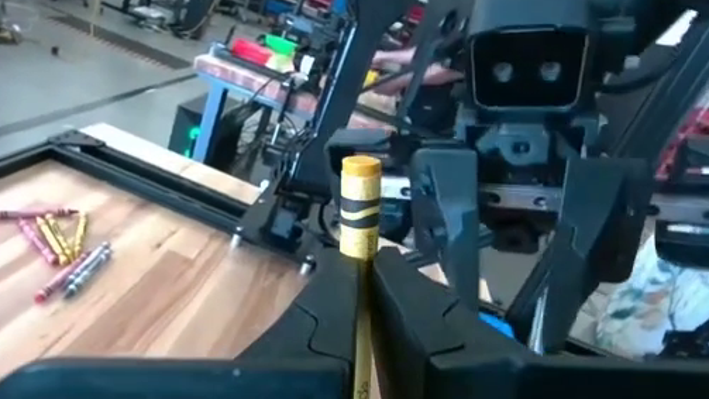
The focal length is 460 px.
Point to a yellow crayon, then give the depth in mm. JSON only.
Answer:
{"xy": [358, 223], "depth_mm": 97}

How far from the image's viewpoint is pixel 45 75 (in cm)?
308.7

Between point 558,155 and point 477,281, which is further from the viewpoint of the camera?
point 558,155

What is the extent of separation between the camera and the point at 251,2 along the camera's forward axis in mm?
4966

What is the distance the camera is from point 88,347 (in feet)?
1.322

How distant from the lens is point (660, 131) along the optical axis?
1.815 feet

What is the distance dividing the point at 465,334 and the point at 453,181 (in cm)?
13.9

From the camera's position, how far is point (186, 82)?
163.44 inches

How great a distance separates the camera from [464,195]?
0.196 m

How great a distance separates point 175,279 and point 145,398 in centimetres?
54.1

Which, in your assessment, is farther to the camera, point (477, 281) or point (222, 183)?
point (222, 183)

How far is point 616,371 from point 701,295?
2898mm

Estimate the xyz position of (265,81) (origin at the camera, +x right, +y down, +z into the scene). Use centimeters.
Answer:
(-33.1, -43.9, 166.4)

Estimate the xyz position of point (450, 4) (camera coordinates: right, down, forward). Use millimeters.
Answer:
(78, -159, 376)

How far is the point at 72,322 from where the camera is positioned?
1.377 ft

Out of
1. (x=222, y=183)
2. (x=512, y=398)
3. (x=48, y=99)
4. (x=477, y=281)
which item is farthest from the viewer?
(x=48, y=99)

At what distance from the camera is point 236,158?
276.5cm

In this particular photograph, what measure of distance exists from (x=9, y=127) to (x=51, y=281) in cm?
248.6
